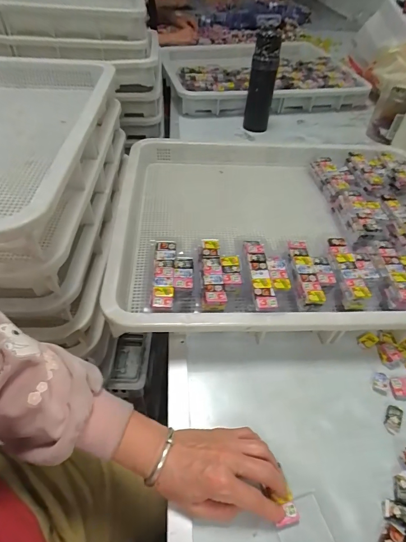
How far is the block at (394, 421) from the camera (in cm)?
40.3
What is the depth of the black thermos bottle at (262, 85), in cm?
88.2
